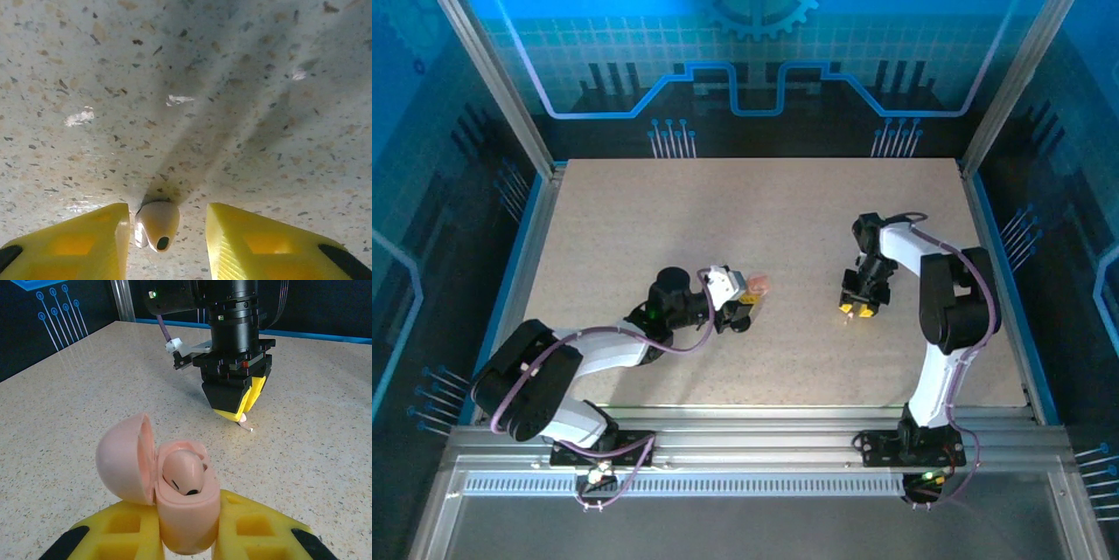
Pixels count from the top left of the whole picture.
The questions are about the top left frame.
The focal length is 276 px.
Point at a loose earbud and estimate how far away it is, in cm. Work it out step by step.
Location: (158, 223)
Endpoints: (150, 247), (162, 200)
Size in pixels = √((162 − 150)² + (247 − 200)²) = 49 px
Actual size ≈ 1.6 cm
Depth = focal length × actual size ÷ size in pixels = 276 × 1.6 ÷ 49 = 9.0 cm
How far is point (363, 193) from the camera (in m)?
0.085
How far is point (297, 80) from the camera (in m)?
0.064
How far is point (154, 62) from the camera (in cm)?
6.6
